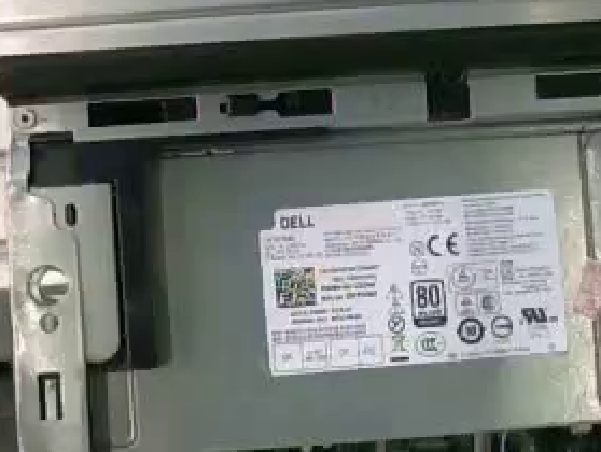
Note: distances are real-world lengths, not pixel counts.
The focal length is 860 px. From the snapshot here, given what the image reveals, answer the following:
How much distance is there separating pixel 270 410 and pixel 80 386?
4.8 centimetres

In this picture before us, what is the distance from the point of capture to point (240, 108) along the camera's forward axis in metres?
0.212

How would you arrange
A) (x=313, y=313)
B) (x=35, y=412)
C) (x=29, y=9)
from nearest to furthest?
(x=35, y=412) → (x=313, y=313) → (x=29, y=9)

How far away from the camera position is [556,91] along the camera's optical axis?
221 mm

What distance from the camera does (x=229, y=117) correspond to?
0.213 meters

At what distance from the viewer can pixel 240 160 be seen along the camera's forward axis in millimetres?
221

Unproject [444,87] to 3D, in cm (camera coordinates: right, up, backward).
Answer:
(3.6, 3.4, -21.8)

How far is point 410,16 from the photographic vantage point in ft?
1.302

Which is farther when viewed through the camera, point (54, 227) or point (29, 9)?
point (29, 9)

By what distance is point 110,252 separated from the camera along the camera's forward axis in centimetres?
20.5

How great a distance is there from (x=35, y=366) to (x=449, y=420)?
0.105m

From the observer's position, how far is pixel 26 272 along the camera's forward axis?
0.202 meters

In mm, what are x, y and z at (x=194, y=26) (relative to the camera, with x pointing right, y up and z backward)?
(-48, 89, -388)

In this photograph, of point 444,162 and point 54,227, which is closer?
point 54,227

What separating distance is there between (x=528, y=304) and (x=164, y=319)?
9.4cm

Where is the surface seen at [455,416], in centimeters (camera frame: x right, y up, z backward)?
(4.0, -4.9, -22.0)

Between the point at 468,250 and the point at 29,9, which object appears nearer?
the point at 468,250

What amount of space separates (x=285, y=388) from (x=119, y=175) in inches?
2.68

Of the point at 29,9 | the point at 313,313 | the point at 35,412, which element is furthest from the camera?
the point at 29,9

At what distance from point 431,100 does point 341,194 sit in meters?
0.033

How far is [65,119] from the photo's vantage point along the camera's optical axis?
209 millimetres

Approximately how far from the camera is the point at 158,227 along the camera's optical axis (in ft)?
0.712

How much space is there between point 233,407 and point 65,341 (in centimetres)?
4.6
